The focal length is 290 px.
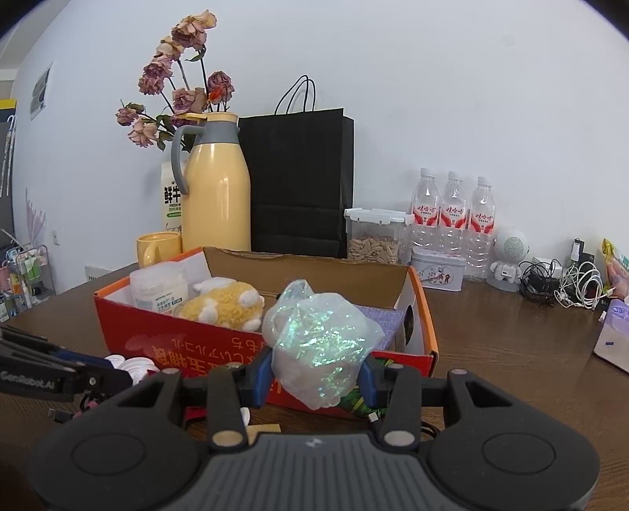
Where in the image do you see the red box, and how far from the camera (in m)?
(188, 337), 0.219 m

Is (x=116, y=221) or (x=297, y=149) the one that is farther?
(x=116, y=221)

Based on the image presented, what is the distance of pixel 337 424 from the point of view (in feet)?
0.683

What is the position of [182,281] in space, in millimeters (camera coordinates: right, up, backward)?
(-149, 2, -306)

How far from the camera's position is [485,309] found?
430 mm

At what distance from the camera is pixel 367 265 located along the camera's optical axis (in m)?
0.397

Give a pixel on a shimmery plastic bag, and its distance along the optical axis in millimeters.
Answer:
(320, 337), 123 millimeters

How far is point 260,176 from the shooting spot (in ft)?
1.936

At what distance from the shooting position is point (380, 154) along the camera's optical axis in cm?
59.3

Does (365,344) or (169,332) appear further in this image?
(169,332)

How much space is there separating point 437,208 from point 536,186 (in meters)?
0.260

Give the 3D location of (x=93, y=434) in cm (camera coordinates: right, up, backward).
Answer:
(-5.0, -3.4, -4.5)

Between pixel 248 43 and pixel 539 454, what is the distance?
907 millimetres

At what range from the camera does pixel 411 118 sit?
1.785 feet

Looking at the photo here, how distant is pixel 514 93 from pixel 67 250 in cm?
190.4

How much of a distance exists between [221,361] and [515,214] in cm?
64.4

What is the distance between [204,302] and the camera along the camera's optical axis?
286mm

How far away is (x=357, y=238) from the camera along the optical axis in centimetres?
54.1

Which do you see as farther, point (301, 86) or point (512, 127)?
point (301, 86)
